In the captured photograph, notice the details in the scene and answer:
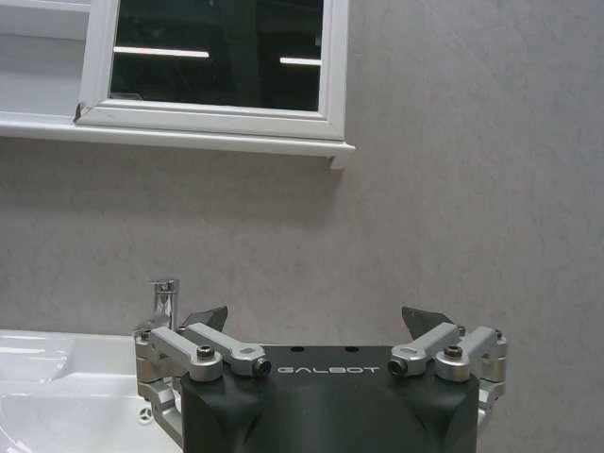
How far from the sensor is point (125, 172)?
2.434 feet

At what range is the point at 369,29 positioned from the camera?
2.572 ft

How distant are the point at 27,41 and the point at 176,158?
1.320 ft

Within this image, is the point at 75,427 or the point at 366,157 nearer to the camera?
the point at 75,427

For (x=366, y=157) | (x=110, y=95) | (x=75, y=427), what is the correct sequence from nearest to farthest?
(x=75, y=427) → (x=110, y=95) → (x=366, y=157)

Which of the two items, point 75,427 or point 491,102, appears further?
point 491,102

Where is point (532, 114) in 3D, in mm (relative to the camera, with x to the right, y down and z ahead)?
(498, -242, 770)

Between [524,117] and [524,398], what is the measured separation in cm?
57.3

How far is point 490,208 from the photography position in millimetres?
751

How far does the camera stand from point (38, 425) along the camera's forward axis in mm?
565

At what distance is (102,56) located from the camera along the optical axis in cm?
65.0

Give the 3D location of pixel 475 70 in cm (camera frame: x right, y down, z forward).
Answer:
(38.0, -33.9, 77.9)

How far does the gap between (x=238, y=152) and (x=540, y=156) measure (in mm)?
628

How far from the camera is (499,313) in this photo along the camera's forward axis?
0.731 metres

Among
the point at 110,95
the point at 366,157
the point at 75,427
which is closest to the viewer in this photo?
the point at 75,427

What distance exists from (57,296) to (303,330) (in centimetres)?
48.7

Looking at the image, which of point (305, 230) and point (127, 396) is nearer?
point (127, 396)

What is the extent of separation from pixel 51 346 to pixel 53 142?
40.2 centimetres

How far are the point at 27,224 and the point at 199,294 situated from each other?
37.2cm

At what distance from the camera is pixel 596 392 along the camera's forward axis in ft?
2.352

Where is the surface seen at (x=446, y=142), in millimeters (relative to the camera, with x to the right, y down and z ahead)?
(312, -179, 763)

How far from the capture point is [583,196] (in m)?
0.754

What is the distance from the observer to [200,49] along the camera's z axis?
67.5cm
